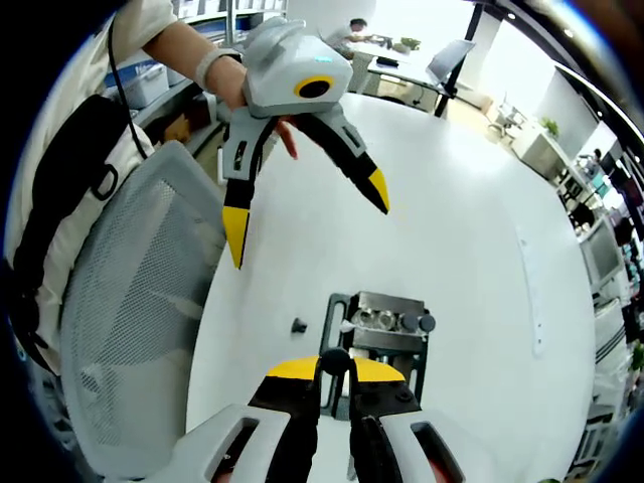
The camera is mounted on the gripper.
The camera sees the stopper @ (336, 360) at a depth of 4.3 inches.
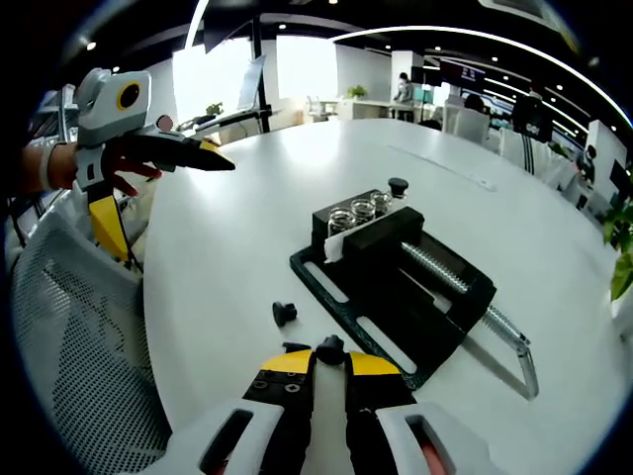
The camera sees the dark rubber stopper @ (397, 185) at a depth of 6.7 inches.
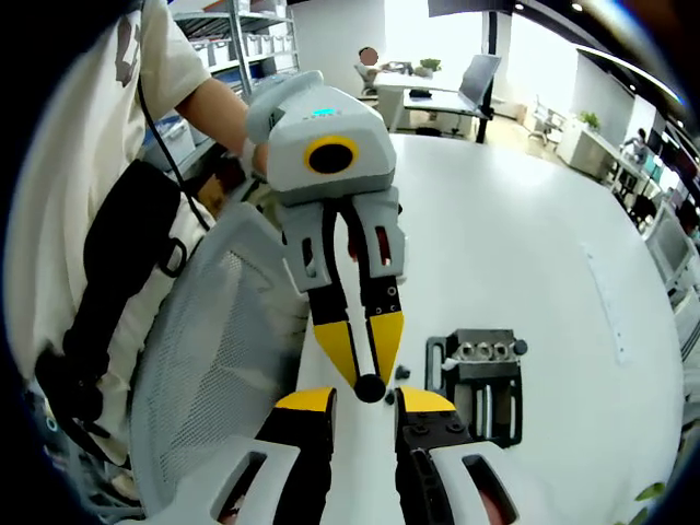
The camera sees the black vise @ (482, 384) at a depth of 8.5 inches.
